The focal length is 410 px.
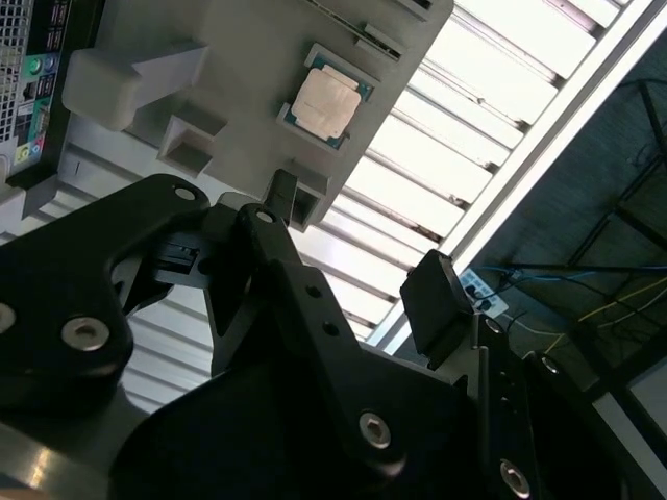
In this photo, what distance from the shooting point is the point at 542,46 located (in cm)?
30.6

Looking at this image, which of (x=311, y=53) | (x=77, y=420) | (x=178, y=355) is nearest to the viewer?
(x=77, y=420)

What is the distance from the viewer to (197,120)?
1.015ft

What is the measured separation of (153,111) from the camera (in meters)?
0.329

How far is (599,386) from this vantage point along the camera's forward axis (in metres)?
1.613

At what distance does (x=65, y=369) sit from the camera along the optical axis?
0.175ft

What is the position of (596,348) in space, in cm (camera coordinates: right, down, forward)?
(90.6, 34.4, 139.7)

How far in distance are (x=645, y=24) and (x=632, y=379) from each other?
1.284 meters

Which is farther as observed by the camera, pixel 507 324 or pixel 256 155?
pixel 507 324

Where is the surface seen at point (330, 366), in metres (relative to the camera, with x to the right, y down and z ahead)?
(0.000, 0.020, 0.069)

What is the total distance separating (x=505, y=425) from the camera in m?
0.077

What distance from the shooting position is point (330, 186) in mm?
358

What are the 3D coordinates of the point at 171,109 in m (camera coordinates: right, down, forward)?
(-0.129, -0.111, 0.328)

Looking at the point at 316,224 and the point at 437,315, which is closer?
the point at 437,315

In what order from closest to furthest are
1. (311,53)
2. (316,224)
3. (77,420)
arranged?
(77,420)
(311,53)
(316,224)

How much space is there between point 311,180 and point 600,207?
4.153 feet

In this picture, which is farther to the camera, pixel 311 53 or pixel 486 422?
pixel 311 53

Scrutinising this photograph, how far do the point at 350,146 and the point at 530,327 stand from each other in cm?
140.0

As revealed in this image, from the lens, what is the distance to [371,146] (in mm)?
344

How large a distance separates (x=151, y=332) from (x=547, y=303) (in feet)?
4.457

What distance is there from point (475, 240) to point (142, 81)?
0.303 metres

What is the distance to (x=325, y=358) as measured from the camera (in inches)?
2.76

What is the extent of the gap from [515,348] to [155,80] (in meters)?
1.606
